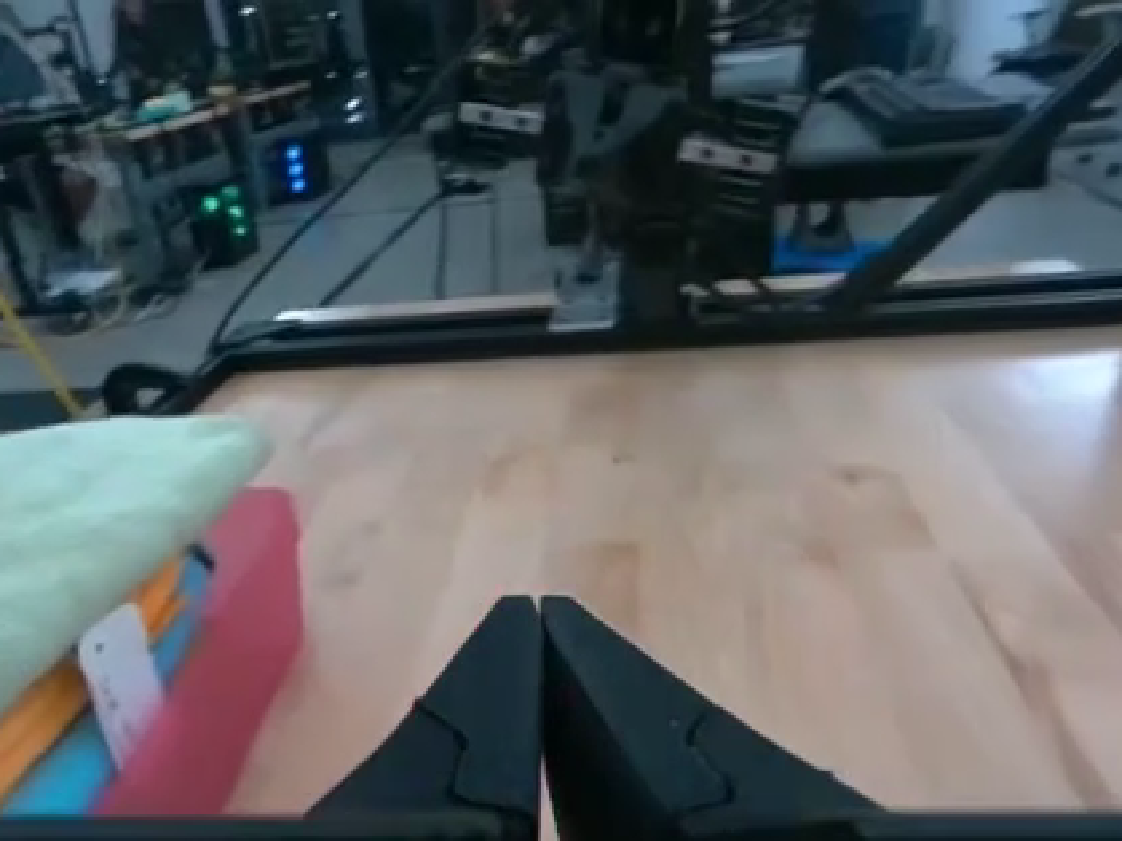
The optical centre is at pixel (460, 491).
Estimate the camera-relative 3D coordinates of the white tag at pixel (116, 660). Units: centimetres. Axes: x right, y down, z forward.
(-10.7, 5.3, 26.9)
